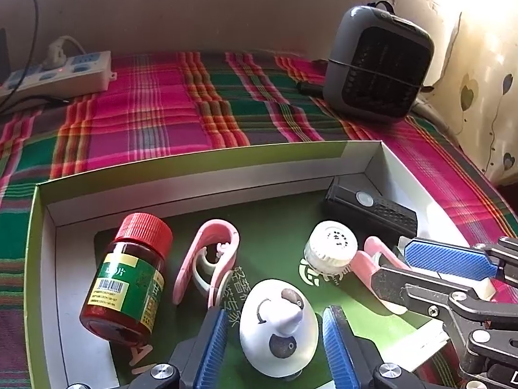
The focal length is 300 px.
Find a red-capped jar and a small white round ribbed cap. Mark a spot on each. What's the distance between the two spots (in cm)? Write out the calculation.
Red-capped jar: pixel (119, 308), depth ≈ 9.8 cm
Small white round ribbed cap: pixel (331, 247), depth ≈ 15.7 cm
Offset in the image plane ≈ 9.1 cm
Depth offset = 15.7 − 9.8 = 5.9 cm
Straight-line distance = √(offset in the image plane² + depth offset²) = √(9.1² + 5.9²) = 10.8 cm
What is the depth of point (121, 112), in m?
0.23
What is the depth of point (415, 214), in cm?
18.9
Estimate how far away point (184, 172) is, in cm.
16.1
